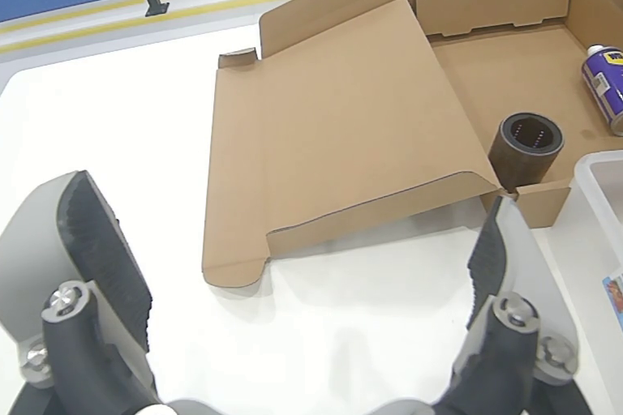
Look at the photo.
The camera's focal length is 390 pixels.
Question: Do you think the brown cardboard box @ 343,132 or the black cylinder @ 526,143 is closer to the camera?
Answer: black cylinder

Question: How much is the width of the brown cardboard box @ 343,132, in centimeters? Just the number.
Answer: 26.7

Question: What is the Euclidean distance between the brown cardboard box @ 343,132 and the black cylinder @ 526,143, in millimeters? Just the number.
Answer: 167

